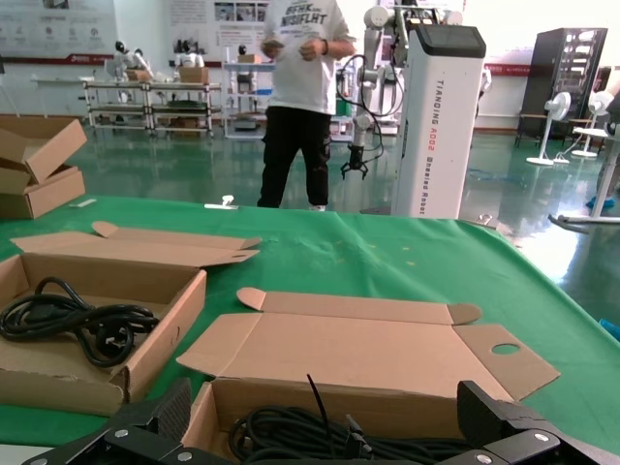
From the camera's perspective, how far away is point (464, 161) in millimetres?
1501

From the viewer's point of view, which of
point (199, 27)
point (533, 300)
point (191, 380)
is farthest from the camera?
point (199, 27)

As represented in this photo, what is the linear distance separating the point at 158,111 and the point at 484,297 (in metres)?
5.26

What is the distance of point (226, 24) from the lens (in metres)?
5.16

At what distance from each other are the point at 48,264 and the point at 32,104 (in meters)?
6.64

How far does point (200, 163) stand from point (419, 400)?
3.95 metres

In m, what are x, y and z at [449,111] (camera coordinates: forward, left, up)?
(1.445, -0.524, 0.468)

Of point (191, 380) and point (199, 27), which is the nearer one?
point (191, 380)

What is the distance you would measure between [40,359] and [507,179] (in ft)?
13.02

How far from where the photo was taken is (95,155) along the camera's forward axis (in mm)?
4098

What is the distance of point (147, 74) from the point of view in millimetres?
4924

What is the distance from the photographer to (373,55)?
1.73 meters

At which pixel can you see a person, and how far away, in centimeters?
(295,87), 191.1 centimeters

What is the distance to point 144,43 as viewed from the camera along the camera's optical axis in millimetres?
5305

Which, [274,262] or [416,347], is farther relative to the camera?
[274,262]

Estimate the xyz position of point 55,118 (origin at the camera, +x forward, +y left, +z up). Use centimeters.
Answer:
(83.2, 56.8, 25.6)

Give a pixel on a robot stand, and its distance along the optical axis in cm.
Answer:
(436, 115), 144.4 cm

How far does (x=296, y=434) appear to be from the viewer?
278mm

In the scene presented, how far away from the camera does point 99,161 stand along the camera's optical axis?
12.786ft
